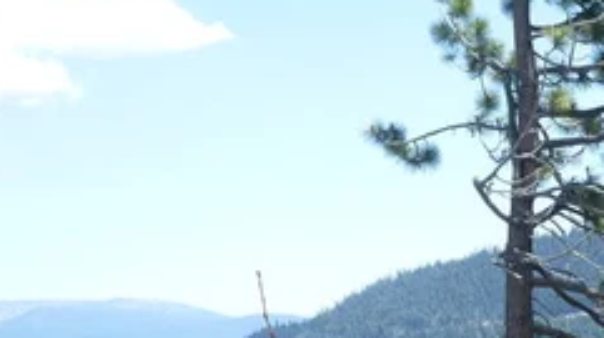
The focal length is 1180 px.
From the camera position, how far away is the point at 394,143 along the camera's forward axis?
10.0m

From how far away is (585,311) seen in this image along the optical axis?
9.12 meters

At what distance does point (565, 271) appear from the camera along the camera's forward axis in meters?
9.70

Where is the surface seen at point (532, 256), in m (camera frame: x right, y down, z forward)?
(1.84, 0.70, 9.28)

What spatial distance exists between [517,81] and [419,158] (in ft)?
3.45

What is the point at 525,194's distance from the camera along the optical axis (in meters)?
8.85

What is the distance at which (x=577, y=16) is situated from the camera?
9956 mm

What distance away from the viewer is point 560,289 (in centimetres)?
950

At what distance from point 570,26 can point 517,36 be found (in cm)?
53

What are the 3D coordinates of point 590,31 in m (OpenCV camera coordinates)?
(2.38, -1.13, 9.67)

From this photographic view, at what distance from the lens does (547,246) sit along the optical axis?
11474 millimetres

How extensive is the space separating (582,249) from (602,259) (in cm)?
173

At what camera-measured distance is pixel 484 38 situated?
394 inches

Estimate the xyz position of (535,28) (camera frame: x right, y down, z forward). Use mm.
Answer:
(1965, -1180, 9916)

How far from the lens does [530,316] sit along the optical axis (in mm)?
9684
